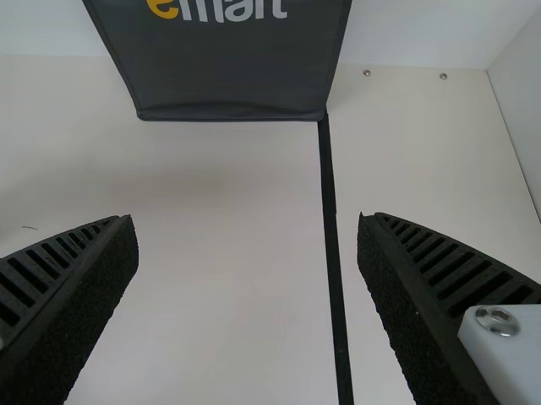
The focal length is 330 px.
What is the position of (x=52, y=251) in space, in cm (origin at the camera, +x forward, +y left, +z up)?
(8.8, 5.8, -1.3)

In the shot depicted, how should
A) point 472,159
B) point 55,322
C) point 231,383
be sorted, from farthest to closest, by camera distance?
1. point 472,159
2. point 231,383
3. point 55,322

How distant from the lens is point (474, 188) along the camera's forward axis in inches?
19.55

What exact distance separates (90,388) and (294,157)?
0.391 metres

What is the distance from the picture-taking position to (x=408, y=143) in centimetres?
52.6

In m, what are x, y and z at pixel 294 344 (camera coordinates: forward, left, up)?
(0.395, -0.028, -0.170)

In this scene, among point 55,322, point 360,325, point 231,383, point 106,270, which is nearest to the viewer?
point 55,322

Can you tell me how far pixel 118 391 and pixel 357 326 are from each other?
285 mm

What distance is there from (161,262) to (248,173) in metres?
0.173

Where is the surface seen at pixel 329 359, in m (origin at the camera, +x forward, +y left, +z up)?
(0.389, -0.069, -0.186)

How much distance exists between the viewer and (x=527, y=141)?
507 mm

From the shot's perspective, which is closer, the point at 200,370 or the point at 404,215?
the point at 200,370

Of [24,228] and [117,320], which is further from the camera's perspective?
[24,228]

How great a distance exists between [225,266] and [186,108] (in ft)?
0.814

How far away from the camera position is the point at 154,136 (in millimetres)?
512

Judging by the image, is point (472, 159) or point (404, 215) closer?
point (404, 215)

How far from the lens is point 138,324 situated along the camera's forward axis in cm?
39.7

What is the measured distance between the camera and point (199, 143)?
0.510 metres

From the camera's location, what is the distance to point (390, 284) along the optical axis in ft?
0.289

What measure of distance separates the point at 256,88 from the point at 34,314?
439mm

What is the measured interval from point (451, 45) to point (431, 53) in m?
0.032

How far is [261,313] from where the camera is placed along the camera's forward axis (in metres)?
0.408

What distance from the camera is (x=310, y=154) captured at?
1.671 feet
